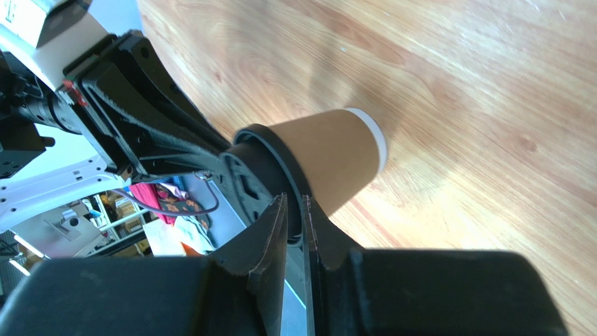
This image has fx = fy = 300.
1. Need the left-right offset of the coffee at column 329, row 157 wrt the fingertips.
The sideways correction needed to align the end effector with the coffee at column 329, row 157 is 0.023 m right.
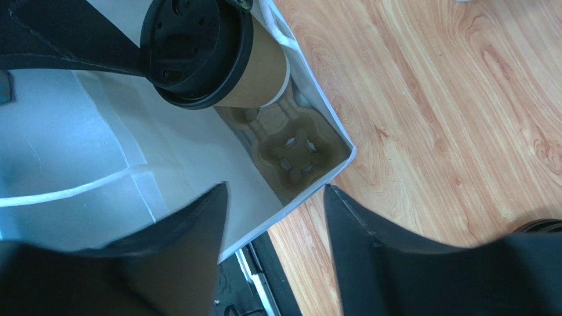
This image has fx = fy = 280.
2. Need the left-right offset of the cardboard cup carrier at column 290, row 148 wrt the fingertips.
The sideways correction needed to align the end effector with the cardboard cup carrier at column 290, row 148 is 0.018 m right.
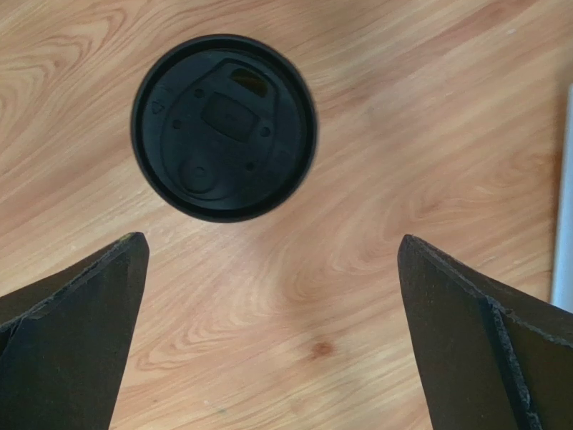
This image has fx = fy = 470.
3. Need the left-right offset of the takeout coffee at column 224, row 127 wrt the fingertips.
The sideways correction needed to align the end effector with the takeout coffee at column 224, row 127 is 0.023 m left.
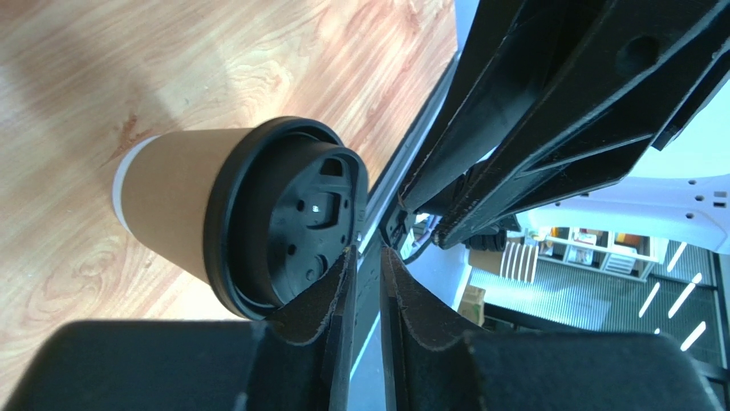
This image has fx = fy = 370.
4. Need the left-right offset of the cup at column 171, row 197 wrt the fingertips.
The sideways correction needed to align the end effector with the cup at column 171, row 197 is 0.075 m left.
